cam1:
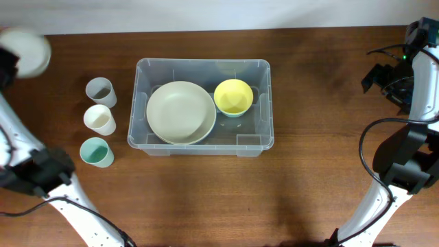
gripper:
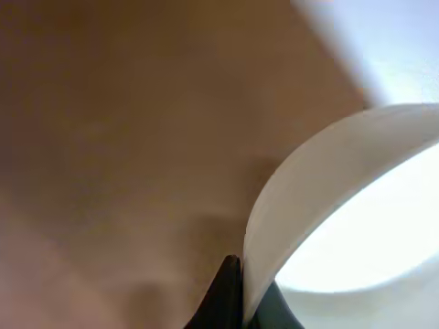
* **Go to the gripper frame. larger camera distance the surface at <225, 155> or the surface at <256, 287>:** surface at <225, 155>
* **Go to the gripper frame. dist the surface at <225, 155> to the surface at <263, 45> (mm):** 146
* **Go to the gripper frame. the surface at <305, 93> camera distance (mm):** 373
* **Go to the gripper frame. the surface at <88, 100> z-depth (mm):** 323
